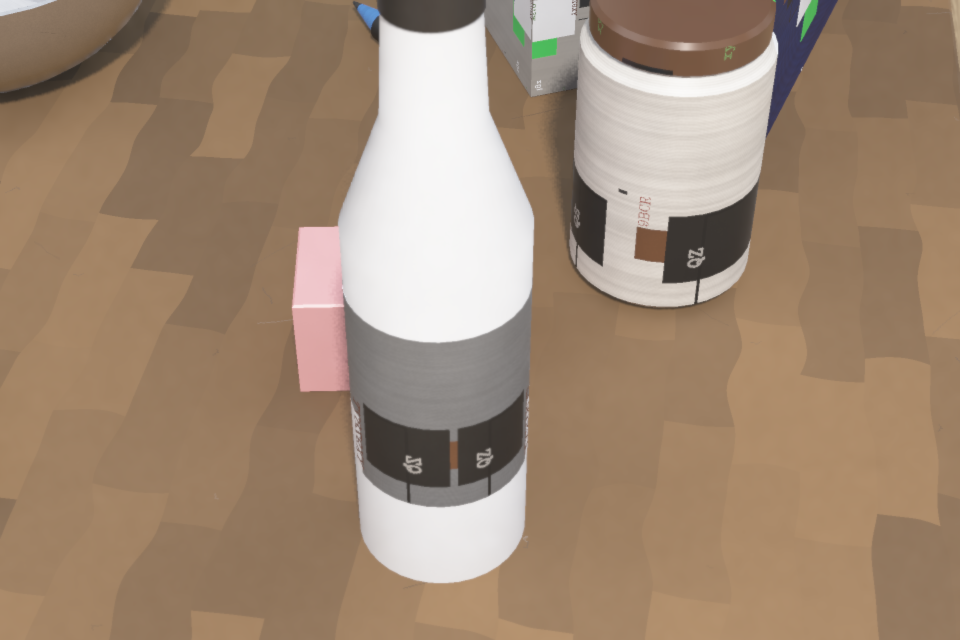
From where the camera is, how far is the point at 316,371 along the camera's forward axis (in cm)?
62.6

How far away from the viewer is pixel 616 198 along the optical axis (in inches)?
24.99

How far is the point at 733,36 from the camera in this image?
587mm

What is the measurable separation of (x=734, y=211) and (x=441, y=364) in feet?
0.64

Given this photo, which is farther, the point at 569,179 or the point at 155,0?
the point at 155,0

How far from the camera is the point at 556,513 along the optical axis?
58.7 centimetres

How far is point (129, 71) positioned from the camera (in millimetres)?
802

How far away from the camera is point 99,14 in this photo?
0.74 metres

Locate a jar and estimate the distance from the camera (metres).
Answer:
(669, 145), 0.609 metres

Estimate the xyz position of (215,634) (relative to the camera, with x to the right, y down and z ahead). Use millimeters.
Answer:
(-90, 107, 547)

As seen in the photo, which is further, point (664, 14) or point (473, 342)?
point (664, 14)

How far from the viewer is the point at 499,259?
475 mm

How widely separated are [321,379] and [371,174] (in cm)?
17.6

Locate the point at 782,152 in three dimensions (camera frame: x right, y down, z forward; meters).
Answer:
(0.141, -0.078, 0.752)

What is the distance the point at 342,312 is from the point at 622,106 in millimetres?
131

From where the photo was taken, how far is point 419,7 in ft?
1.40

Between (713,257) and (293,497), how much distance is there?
0.640 ft

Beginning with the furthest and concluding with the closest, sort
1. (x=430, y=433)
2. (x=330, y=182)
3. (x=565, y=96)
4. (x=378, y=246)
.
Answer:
(x=565, y=96)
(x=330, y=182)
(x=430, y=433)
(x=378, y=246)
